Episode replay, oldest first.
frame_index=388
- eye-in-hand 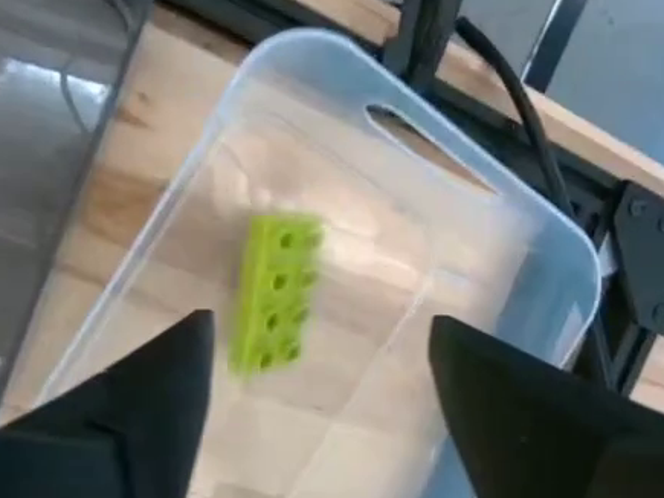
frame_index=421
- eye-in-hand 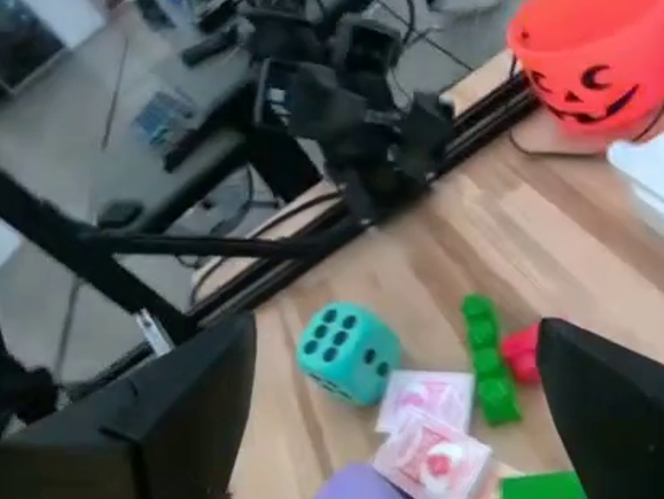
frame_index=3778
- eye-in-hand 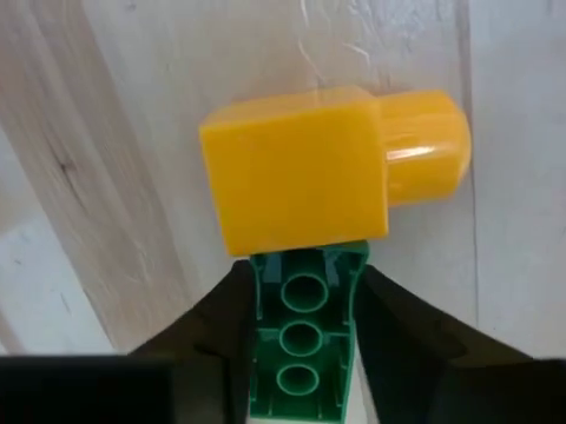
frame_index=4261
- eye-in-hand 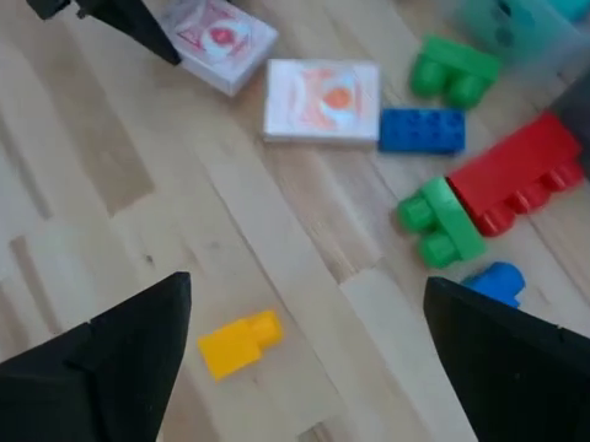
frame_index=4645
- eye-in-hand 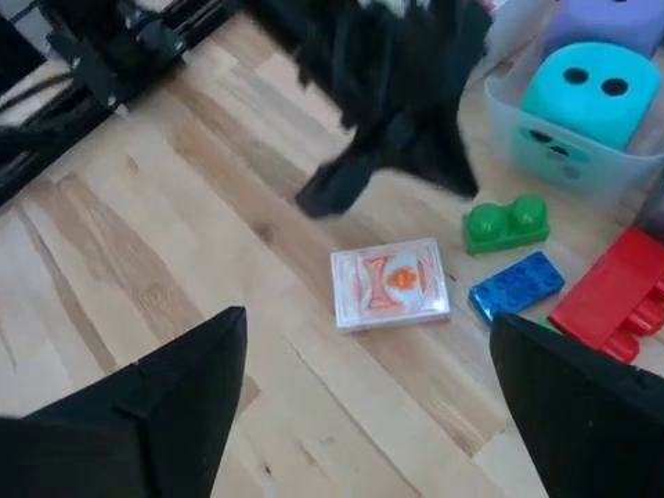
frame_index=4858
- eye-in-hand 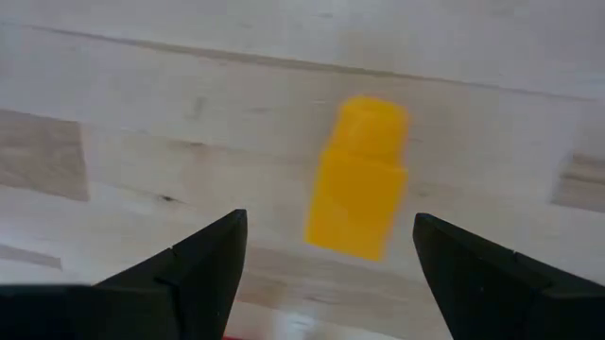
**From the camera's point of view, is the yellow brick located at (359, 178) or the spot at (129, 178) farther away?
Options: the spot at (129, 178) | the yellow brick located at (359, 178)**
the spot at (129, 178)

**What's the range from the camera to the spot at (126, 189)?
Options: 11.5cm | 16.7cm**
16.7cm

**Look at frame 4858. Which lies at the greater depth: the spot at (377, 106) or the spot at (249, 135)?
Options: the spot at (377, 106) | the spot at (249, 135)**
the spot at (249, 135)

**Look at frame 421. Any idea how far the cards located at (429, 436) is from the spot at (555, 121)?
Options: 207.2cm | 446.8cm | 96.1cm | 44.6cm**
44.6cm

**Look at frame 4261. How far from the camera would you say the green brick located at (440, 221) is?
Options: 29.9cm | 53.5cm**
29.9cm

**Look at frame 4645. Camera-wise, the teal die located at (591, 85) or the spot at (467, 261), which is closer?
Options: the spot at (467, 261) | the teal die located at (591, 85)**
the teal die located at (591, 85)

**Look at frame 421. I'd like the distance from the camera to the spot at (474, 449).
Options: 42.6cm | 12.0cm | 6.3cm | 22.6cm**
42.6cm

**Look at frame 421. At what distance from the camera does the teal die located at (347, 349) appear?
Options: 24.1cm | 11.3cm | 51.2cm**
51.2cm

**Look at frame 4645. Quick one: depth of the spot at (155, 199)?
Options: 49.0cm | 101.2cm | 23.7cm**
49.0cm

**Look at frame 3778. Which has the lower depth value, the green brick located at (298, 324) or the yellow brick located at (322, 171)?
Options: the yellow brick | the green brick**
the yellow brick

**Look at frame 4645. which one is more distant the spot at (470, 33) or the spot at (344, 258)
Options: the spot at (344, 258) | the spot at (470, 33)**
the spot at (344, 258)

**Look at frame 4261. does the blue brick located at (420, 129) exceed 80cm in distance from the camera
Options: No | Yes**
No

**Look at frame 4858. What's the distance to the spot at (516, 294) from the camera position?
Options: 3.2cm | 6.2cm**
6.2cm

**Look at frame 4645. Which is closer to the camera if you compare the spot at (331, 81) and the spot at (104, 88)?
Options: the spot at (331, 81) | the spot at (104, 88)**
the spot at (331, 81)

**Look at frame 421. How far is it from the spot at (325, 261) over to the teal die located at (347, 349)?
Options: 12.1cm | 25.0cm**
25.0cm

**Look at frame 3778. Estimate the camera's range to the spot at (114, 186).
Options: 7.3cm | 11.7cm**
11.7cm

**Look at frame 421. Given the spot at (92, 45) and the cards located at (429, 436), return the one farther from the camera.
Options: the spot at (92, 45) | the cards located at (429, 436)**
the spot at (92, 45)

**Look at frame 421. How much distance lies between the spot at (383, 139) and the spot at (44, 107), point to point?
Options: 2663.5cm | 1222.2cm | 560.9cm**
560.9cm

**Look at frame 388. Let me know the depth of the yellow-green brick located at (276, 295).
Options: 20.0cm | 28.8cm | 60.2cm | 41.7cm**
20.0cm

